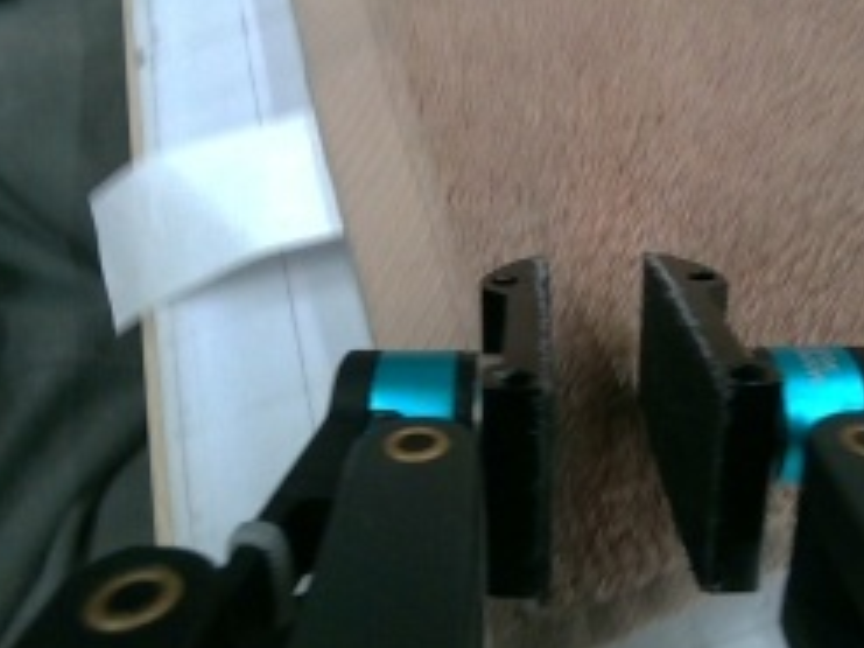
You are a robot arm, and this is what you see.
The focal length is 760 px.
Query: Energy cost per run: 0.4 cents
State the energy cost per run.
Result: The energy cost per run is 0.4 cents.
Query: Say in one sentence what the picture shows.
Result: The picture shows a black and blue gripper over a fuzzy brown surface, with a white paper-like piece lying on a pale board to the left.
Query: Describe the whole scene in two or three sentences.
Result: A black gripper with two parallel jaws and shiny blue bands points toward a fuzzy brown surface that looks like carpet or a rug. To the left, a piece of white paper or similar sheet lies across a long whitish board. Dark, wrinkled fabric is visible along the left edge.
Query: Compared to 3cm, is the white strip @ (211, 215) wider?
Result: yep
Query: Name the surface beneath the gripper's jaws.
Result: A fuzzy brown rug or carpet
